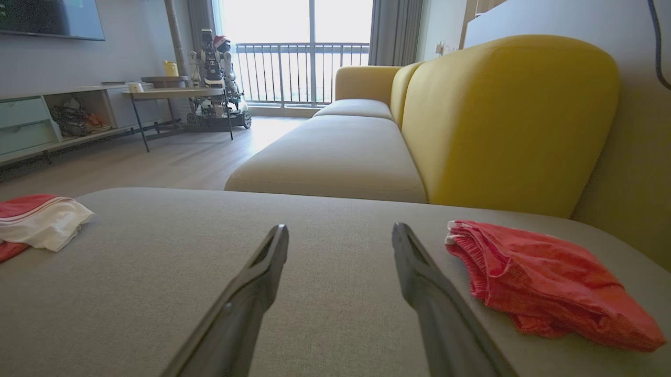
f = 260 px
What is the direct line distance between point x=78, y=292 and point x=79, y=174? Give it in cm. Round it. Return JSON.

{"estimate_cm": 204}

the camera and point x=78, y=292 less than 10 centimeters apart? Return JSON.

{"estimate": false}

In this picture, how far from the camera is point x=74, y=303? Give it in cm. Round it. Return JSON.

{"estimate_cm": 26}

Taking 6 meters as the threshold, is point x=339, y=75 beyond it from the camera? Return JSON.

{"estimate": false}

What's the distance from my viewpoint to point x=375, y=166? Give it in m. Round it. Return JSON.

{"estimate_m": 0.74}

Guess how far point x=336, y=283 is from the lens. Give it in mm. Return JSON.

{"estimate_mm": 286}

